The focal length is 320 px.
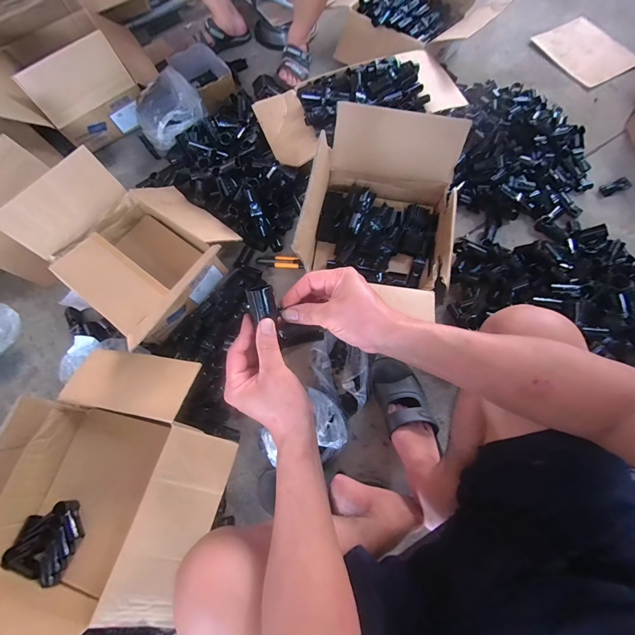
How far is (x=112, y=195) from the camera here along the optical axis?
0.854m

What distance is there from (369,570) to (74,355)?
77.2 cm

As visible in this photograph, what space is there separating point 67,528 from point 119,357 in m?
0.340

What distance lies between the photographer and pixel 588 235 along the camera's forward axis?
2.748ft

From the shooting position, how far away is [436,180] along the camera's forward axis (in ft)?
2.636

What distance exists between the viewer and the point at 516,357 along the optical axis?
0.329 m

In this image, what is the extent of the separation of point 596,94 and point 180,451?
1.689m

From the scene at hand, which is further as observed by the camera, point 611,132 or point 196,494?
point 611,132

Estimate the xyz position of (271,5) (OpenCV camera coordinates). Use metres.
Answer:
(-0.172, -1.159, 1.197)

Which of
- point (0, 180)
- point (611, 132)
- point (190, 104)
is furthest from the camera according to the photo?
point (611, 132)

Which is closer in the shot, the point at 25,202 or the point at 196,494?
the point at 196,494

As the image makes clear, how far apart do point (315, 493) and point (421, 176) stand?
0.757 metres

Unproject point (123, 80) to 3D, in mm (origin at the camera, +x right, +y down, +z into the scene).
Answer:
(-606, -740, 1003)

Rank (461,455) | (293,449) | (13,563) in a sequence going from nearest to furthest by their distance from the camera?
1. (293,449)
2. (461,455)
3. (13,563)

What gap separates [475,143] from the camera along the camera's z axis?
0.938 m

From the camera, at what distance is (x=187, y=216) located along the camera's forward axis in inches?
33.26

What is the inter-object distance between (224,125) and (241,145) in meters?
0.110

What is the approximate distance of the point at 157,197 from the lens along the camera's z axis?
0.885 m

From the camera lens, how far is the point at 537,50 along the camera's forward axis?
1211 mm

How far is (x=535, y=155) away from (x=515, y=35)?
67.9 centimetres

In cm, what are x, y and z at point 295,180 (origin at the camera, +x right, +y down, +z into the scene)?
(-6.3, -38.2, 89.9)

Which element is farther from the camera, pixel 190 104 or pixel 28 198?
pixel 190 104

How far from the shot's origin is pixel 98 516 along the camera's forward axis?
642mm
